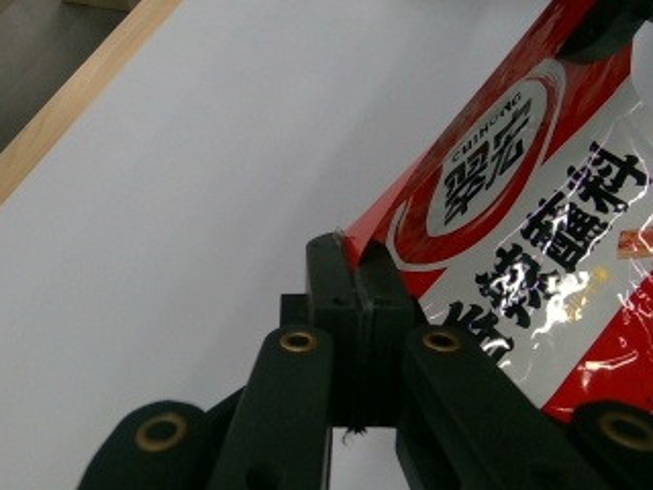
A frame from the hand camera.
[request] How do the packet at 558,223 and pixel 41,25 compare, which is closer to the camera? Answer in a sentence.
[reply] The packet at 558,223 is closer to the camera.
[request] How far is pixel 576,229 from where the picture was taken in metres? Answer in a sentence.
[reply] Pixel 576,229 sits about 0.220 metres away.
[request] closer one? pixel 56,182 / pixel 556,276
Answer in a sentence.
[reply] Pixel 556,276 is closer to the camera.
[request] Is pixel 525,248 nearer the camera than pixel 92,292, or is it the reverse? Tell me briefly.
[reply] pixel 525,248
